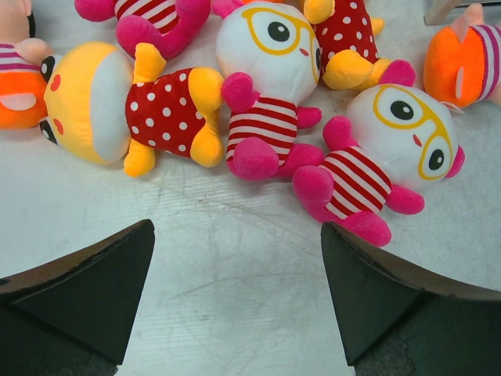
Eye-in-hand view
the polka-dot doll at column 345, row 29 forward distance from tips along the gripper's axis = 24.2 centimeters.
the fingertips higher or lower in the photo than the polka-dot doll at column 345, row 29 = Lower.
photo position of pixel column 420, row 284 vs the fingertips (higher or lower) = Lower.
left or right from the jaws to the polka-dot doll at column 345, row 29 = Right.
